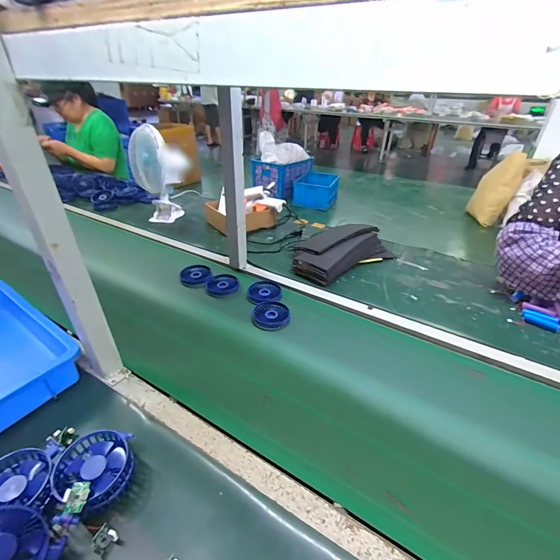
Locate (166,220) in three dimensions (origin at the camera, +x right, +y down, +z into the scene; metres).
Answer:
(-0.436, -0.230, 1.240)

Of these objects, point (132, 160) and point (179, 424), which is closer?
point (179, 424)

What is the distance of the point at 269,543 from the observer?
0.396 meters

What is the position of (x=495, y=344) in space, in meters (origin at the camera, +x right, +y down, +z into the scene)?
(0.458, 0.136, 0.686)

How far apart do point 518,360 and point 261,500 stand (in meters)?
0.557

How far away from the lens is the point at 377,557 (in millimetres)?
382

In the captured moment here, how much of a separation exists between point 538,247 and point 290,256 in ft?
2.034

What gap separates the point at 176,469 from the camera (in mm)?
477

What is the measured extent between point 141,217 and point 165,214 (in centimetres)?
11.5

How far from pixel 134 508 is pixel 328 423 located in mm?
436

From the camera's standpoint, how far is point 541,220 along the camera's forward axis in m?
0.776

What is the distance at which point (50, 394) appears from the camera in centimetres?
57.2

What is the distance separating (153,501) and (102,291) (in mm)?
334

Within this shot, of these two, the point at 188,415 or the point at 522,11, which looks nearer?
the point at 522,11

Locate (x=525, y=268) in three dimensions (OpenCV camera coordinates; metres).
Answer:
(0.580, -0.028, 0.762)

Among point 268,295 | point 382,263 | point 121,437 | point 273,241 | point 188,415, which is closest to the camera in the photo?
point 121,437

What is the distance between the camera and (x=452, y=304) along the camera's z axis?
31.31 inches

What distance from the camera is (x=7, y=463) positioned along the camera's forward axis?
44.8cm

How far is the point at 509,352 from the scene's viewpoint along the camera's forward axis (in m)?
0.660

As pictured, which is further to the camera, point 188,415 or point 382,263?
point 382,263

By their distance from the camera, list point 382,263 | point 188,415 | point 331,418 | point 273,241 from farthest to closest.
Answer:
point 273,241
point 382,263
point 331,418
point 188,415

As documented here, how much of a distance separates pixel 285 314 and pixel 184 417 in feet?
1.043

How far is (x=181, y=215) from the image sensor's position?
1296mm
